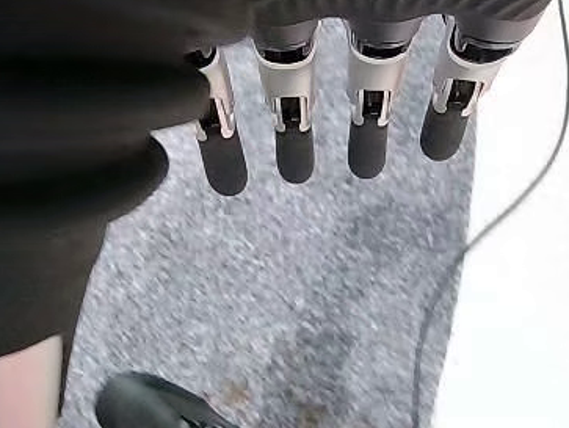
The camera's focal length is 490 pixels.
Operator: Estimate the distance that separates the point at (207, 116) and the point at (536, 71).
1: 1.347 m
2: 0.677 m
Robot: 2
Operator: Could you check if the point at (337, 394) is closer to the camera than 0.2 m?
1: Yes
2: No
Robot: 2
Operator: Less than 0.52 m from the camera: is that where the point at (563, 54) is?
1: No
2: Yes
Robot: 1
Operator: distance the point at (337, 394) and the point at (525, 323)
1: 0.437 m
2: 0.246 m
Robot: 2
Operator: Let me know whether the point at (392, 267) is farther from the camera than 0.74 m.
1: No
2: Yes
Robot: 1
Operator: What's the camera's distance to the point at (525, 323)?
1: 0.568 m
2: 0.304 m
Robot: 1
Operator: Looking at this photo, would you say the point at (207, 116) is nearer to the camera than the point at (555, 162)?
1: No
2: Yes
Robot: 2
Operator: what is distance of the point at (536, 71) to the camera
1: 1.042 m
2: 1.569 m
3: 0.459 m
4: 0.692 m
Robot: 4
